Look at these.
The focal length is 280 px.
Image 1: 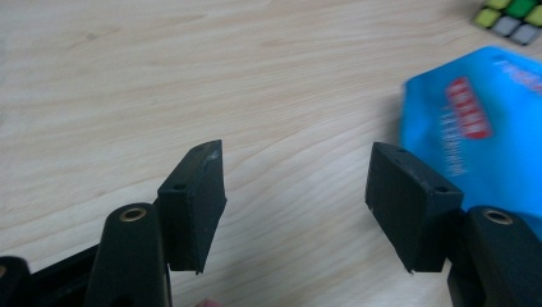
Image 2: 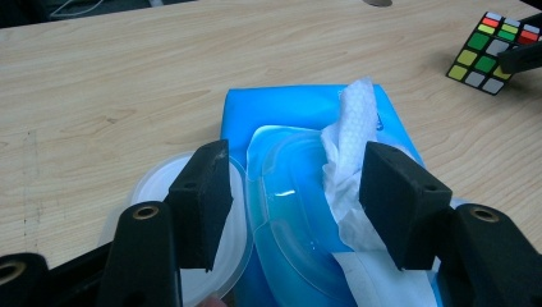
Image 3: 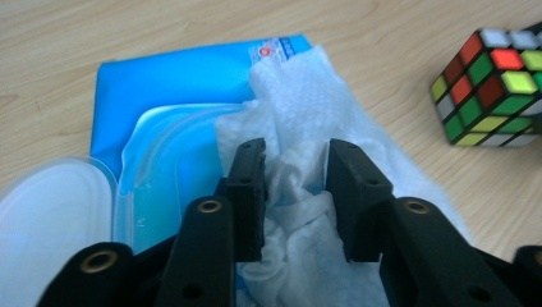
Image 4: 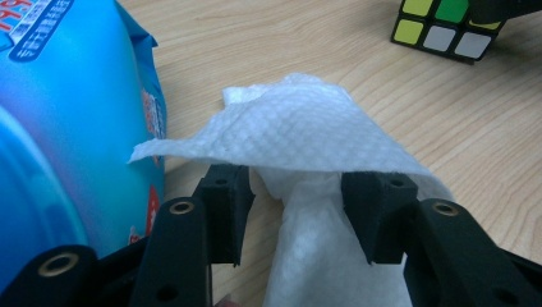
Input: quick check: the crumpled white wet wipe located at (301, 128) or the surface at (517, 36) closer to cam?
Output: The crumpled white wet wipe located at (301, 128).
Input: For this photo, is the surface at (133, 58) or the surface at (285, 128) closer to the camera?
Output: The surface at (285, 128).
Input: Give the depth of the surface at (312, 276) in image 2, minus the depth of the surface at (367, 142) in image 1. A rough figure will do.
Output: -0.08 meters.
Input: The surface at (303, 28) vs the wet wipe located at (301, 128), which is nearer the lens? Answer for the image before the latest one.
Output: The wet wipe located at (301, 128).
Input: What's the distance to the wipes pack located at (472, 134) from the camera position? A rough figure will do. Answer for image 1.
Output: Roughly 0.13 meters.
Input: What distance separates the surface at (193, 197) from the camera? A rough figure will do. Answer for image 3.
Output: Roughly 0.11 meters.
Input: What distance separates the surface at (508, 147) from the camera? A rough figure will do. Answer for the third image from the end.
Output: Roughly 0.26 meters.
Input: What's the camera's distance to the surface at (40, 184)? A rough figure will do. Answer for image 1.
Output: Roughly 0.15 meters.
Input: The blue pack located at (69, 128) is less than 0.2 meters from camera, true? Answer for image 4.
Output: Yes.
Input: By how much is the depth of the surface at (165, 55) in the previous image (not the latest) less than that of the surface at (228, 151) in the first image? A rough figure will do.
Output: 0.03 meters.
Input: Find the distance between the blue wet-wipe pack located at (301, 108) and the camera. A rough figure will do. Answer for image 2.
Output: Roughly 0.18 meters.
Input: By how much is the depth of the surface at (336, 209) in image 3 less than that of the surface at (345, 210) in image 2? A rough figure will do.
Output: 0.04 meters.
